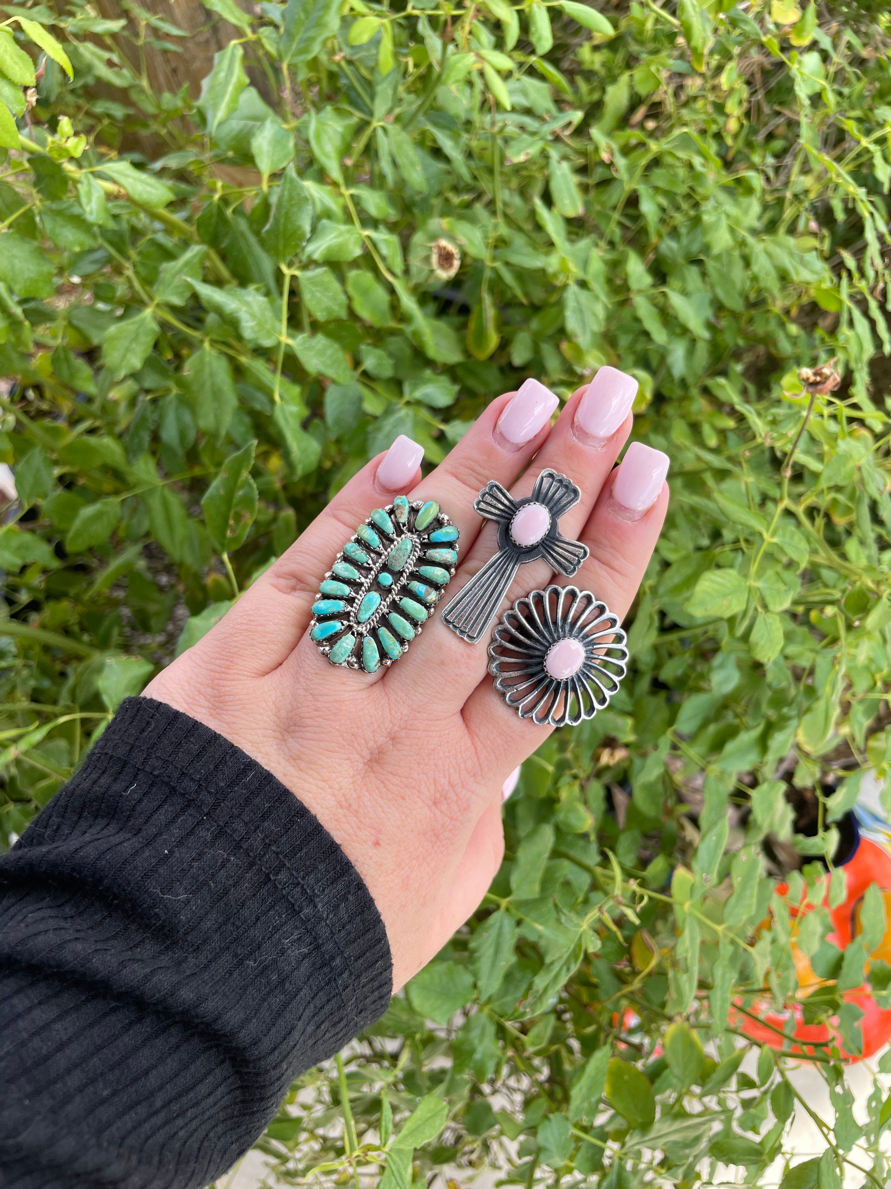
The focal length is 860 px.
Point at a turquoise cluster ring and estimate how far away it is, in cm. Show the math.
Position in the image: (384, 585)
Edge pixels: (333, 663), (437, 504)
Size in the image = √((437 − 333)² + (663 − 504)²) = 190 px
True size ≈ 5.4 cm
Depth = focal length × true size ÷ size in the image = 860 × 5.4 ÷ 190 = 24.4 cm
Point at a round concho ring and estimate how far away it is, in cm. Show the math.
Position in the image: (557, 655)
Edge pixels: (524, 717), (590, 592)
Size in the image = √((590 − 524)² + (717 − 592)²) = 141 px
True size ≈ 4.0 cm
Depth = focal length × true size ÷ size in the image = 860 × 4.0 ÷ 141 = 24.4 cm
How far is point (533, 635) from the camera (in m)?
0.239
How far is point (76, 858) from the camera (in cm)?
20.3
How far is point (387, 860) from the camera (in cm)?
23.2
